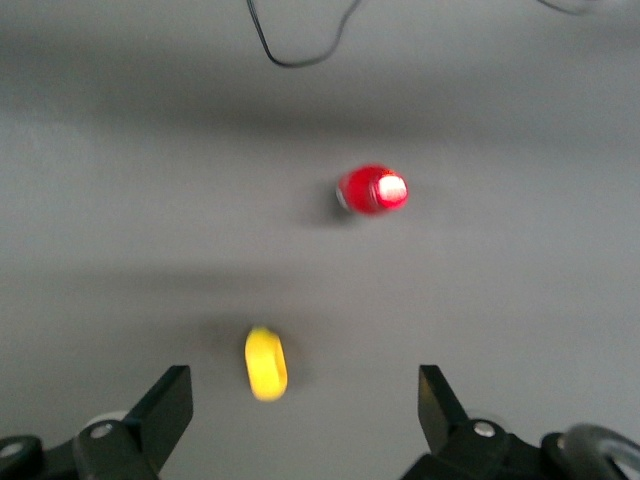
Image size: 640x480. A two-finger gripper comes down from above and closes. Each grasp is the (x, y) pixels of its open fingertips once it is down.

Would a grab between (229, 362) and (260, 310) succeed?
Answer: No

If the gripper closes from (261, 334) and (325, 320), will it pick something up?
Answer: No

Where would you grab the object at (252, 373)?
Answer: [[241, 367], [289, 356]]

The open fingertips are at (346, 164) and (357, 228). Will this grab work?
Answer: No

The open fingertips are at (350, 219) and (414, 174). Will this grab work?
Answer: Yes

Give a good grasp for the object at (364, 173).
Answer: [[371, 158], [388, 223]]

